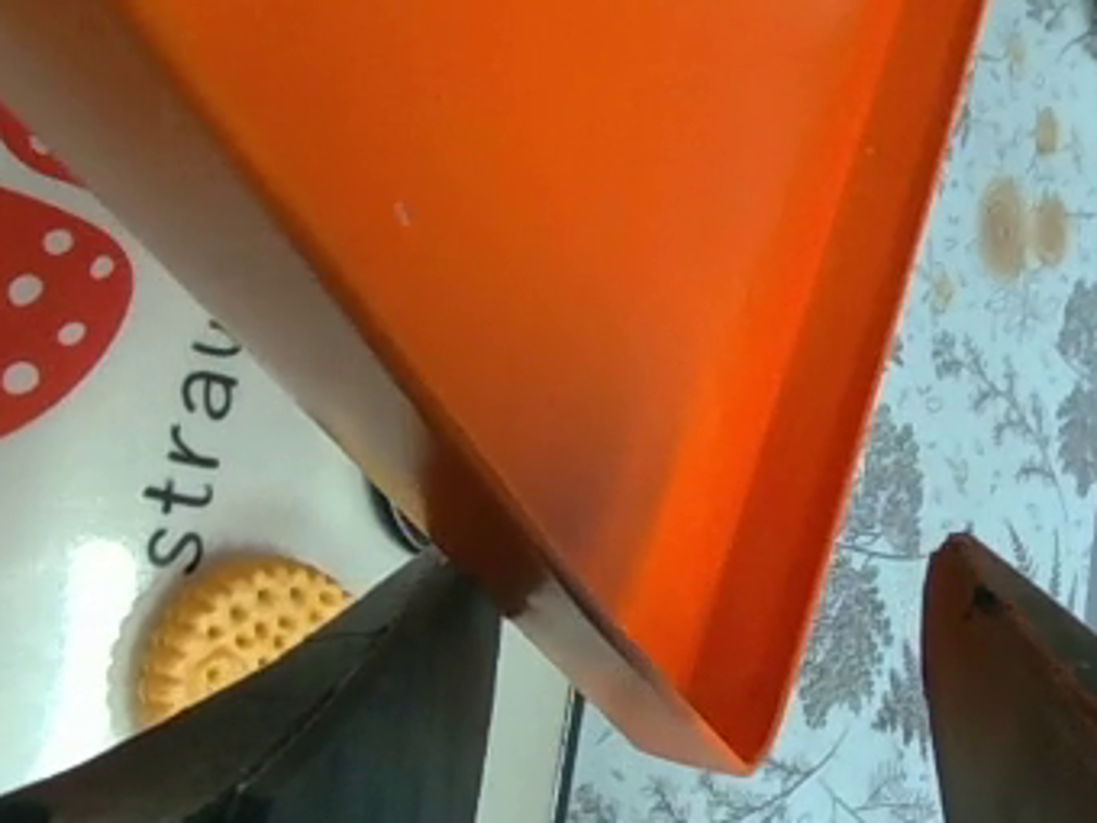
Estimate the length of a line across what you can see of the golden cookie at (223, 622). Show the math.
Actual size ≈ 3.8 cm
Endpoints: (136, 669), (321, 570)
Size in pixels = sqrt((321 - 136)^2 + (669 - 570)^2) = 210 px
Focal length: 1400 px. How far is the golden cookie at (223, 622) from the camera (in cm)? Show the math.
Distance = focal length * actual size / size in pixels = 1400 * 3.8 / 210 = 25.3 cm
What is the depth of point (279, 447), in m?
0.279
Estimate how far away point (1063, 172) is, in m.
0.564
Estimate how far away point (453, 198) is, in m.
0.131
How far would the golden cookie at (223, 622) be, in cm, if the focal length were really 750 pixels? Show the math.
Distance = focal length * actual size / size in pixels = 750 * 3.8 / 210 = 13.6 cm
